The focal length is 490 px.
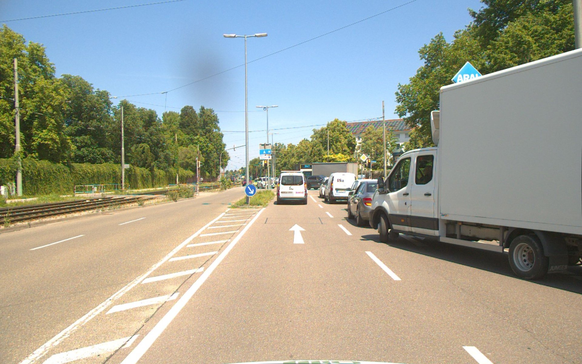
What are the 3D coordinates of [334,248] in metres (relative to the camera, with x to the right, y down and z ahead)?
(0.84, 1.45, 10.74)

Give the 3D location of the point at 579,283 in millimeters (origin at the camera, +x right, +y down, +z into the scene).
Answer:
(4328, 1518, 7478)

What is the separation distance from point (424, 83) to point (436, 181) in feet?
180

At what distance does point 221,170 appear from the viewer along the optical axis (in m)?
76.0

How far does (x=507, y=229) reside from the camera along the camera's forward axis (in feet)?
29.2

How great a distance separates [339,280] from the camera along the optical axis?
24.2 feet

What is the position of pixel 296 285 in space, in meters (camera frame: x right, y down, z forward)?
(0.01, 1.44, 6.96)

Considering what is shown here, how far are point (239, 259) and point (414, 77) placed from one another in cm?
6337

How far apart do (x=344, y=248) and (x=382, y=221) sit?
1.66m

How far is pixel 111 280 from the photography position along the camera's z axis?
23.7 feet

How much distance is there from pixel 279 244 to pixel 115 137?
6038 cm

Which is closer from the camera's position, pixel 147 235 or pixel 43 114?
pixel 147 235

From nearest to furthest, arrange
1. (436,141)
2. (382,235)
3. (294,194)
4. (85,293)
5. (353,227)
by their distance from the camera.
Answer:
(85,293)
(436,141)
(382,235)
(353,227)
(294,194)

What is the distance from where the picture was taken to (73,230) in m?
15.3

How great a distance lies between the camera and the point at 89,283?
23.3 ft

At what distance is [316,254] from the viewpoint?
9821 millimetres

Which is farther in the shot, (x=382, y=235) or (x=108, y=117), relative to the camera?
(x=108, y=117)

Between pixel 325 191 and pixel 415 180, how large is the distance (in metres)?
20.9

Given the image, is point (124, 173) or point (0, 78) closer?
point (0, 78)

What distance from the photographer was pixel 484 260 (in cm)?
956

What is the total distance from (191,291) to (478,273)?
15.6ft

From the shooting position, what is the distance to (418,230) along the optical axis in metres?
10.8

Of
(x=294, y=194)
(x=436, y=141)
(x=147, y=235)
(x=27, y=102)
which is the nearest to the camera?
(x=436, y=141)
